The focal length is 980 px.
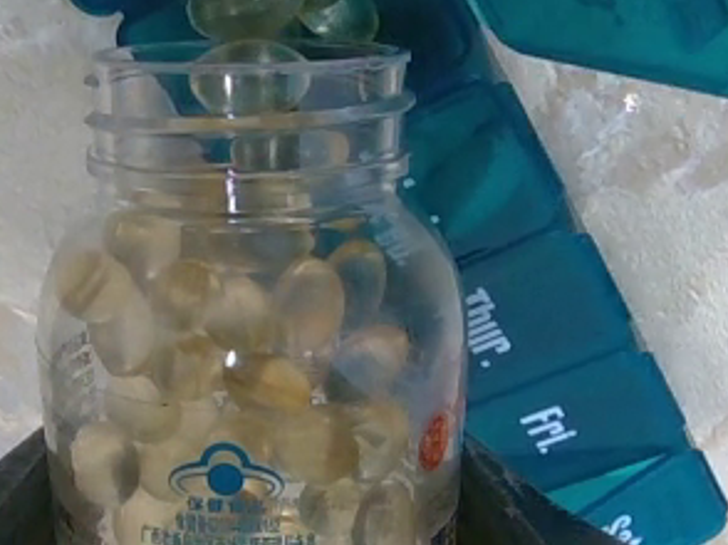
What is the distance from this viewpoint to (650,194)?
169 millimetres

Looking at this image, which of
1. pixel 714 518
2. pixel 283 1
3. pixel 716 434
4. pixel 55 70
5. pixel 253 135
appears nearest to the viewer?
pixel 253 135

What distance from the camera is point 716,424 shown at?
0.685 feet

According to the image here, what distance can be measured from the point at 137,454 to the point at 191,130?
3.3cm

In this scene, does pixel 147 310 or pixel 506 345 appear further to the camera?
pixel 506 345

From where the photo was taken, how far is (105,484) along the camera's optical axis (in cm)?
9.9

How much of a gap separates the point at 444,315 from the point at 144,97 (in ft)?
0.129

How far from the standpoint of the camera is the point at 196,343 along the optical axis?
0.310ft

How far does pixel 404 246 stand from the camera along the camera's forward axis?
0.341 feet

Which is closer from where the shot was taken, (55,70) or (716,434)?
(55,70)

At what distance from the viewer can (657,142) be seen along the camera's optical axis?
16.2 centimetres

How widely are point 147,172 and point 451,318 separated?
0.121 feet

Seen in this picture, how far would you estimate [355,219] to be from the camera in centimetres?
10.0

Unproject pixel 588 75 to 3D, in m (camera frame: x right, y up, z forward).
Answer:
(0.033, 0.030, 0.153)

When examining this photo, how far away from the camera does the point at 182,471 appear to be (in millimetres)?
96

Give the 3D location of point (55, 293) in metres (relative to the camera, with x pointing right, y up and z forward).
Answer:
(-0.034, -0.002, 0.104)

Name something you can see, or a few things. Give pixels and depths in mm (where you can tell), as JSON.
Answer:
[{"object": "clear bottle", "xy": [251, 464]}, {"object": "teal pill organiser", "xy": [548, 338], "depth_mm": 156}]

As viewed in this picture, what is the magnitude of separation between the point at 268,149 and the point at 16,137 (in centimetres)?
7.3
